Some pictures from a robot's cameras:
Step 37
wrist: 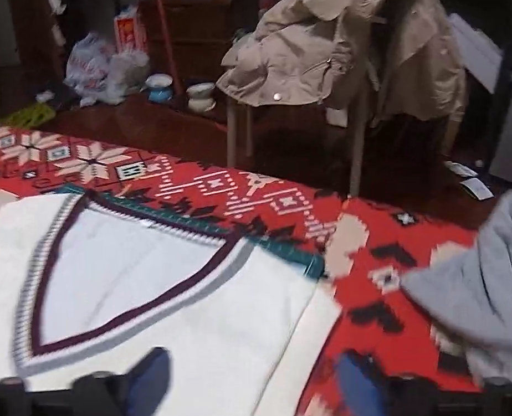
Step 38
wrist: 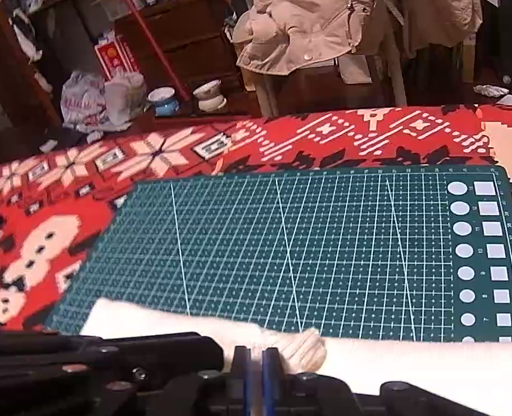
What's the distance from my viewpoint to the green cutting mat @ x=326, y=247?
24.2 cm
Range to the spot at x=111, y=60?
189.8 cm
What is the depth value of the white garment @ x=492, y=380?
13.4 cm
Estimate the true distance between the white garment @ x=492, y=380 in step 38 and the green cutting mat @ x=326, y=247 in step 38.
12.8 cm
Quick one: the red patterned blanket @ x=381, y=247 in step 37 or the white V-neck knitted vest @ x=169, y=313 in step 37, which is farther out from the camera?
the red patterned blanket
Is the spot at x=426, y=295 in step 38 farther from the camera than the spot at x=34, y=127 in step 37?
no
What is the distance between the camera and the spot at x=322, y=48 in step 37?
84.8 cm
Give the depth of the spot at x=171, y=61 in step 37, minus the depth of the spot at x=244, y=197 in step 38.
139.2 cm
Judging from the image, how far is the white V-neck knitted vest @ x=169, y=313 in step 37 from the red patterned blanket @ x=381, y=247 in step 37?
19.0 cm
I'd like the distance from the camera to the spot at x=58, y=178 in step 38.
44.4 cm
